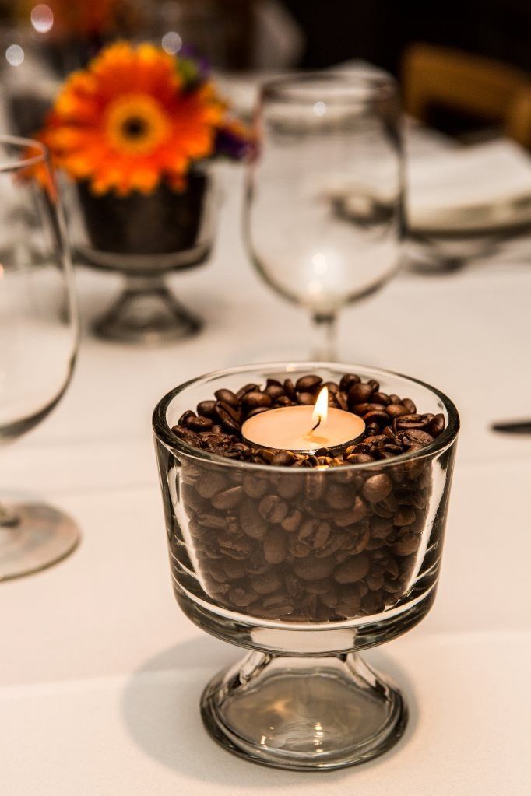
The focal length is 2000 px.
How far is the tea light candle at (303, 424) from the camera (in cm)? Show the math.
Edges: (241, 433), (365, 424)
Actual size ~ 4.8 cm
Size in pixels = sqrt((365 - 241)**2 + (433 - 424)**2) = 124 px
Depth = focal length * actual size / size in pixels = 2000 * 4.8 / 124 = 77.4 cm
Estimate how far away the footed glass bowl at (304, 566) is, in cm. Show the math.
Edges: (304, 363), (304, 769)
Actual size ~ 15.2 cm
Size in pixels = 769 - 363 = 406 px
Depth = focal length * actual size / size in pixels = 2000 * 15.2 / 406 = 74.9 cm
